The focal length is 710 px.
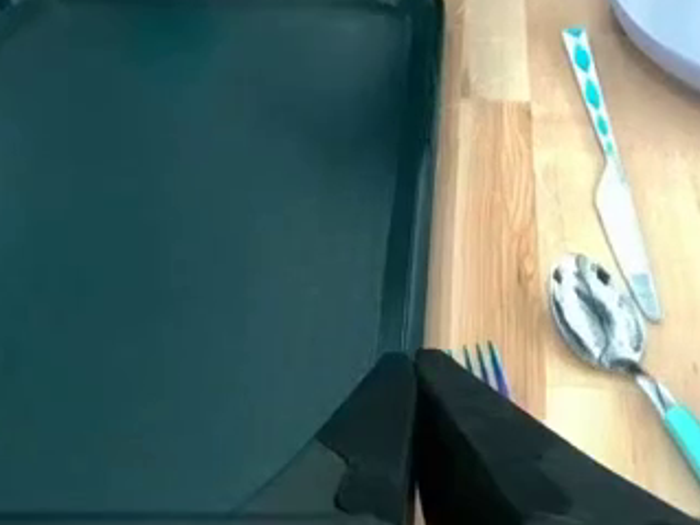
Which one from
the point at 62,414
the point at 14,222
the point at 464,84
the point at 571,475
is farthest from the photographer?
the point at 464,84

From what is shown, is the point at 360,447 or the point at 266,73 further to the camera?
the point at 266,73

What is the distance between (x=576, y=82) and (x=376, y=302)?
0.227 metres

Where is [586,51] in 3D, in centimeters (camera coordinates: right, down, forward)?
(16.3, -14.5, 48.7)

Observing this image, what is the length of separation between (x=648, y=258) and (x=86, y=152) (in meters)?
0.334

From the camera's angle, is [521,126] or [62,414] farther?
[521,126]

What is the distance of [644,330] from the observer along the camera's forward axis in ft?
1.129

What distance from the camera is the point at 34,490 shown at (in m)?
0.299

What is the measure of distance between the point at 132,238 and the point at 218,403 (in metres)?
0.120

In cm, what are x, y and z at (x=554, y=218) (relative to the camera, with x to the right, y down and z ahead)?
(11.3, -2.5, 39.5)

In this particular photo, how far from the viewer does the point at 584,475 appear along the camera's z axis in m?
0.067

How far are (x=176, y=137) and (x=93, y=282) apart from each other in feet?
0.385

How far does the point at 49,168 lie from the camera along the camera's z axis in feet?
1.414

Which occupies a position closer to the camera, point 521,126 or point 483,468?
point 483,468

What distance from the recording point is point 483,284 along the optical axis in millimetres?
367

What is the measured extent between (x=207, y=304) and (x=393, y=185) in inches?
5.01

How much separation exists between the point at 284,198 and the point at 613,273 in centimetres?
18.4

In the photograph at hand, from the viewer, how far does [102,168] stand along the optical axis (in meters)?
0.429

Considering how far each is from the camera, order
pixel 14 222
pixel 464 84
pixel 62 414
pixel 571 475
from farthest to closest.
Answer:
pixel 464 84 → pixel 14 222 → pixel 62 414 → pixel 571 475

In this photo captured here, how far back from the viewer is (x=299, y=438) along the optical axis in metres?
0.313

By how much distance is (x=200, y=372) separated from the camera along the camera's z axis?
1.091ft

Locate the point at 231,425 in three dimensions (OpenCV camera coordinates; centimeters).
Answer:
(-5.3, 7.2, 31.7)

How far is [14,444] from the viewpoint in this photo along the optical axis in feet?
1.021
